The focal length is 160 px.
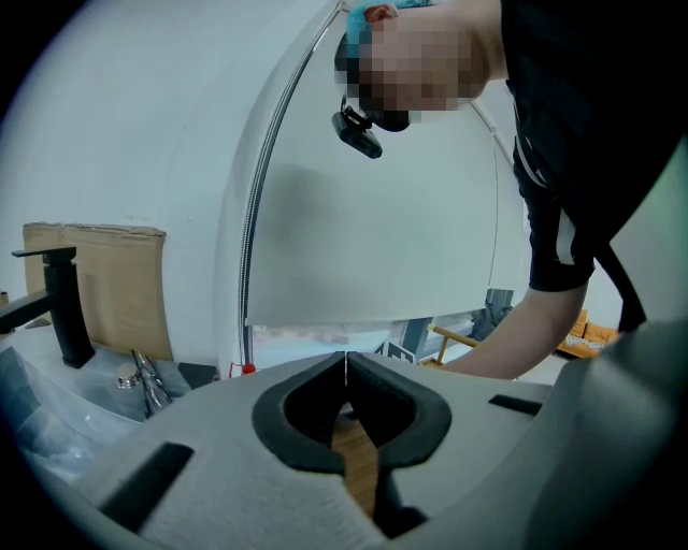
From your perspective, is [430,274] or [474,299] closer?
[430,274]

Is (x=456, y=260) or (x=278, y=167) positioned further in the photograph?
(x=456, y=260)

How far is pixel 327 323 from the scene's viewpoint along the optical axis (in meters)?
0.552

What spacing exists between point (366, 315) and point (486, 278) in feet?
4.011

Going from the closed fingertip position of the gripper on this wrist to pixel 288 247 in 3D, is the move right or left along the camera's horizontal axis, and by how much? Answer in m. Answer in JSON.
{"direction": "left", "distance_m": 0.176}

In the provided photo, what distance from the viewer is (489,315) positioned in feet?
4.123

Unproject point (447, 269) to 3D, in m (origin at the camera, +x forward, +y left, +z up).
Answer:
(0.811, -0.563, 0.031)

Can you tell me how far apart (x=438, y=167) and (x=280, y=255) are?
0.873 m

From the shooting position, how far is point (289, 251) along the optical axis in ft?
1.518

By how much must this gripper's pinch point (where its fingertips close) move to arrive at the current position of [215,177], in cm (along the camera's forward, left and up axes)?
(7.6, 20.6, 20.2)

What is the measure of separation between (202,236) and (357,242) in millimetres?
442

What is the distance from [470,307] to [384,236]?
0.984 metres

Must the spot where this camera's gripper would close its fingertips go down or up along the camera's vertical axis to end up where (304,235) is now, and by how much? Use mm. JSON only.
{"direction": "up", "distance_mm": 171}

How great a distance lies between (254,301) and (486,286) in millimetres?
1635

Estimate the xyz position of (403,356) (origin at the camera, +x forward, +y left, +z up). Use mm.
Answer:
(252, -99, -140)

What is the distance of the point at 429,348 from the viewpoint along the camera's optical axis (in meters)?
1.099

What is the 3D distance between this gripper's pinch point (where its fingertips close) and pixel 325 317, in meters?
0.450

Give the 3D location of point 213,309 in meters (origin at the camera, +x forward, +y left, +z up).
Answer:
(0.219, 0.216, -0.058)

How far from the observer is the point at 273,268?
0.450m

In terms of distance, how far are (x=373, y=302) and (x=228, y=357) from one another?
500mm

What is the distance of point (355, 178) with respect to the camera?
513 mm

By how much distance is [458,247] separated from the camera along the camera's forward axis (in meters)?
0.838

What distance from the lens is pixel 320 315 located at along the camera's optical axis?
53.5 centimetres

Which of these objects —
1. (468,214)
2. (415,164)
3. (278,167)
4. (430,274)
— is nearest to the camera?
(278,167)

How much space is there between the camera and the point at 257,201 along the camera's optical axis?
40.1 centimetres

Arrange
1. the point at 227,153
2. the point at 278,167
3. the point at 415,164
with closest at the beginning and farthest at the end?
the point at 227,153, the point at 278,167, the point at 415,164
